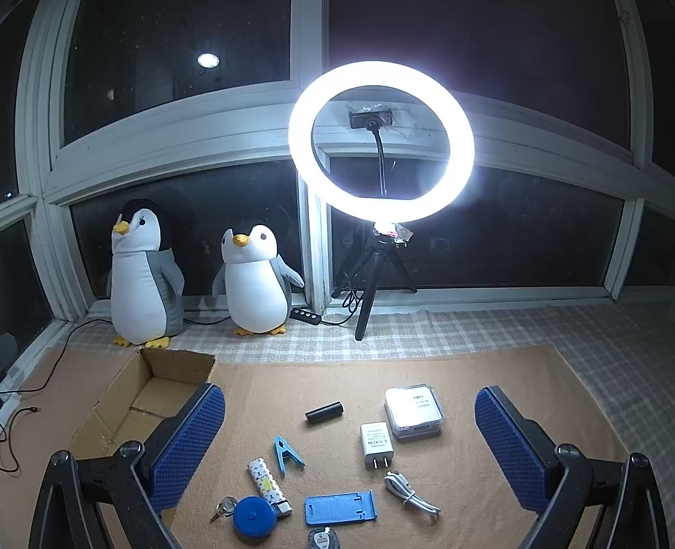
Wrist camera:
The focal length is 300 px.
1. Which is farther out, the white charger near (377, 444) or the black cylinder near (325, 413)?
The black cylinder, by depth.
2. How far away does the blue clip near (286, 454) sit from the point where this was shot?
The camera is 318 mm from the blue clip near (286, 454).
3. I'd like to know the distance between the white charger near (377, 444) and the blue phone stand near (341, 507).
Close to 90 mm.
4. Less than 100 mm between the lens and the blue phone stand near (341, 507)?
Nope
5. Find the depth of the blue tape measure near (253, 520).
Its depth is about 224 mm.
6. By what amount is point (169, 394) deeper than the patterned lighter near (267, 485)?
About 130 mm further away.
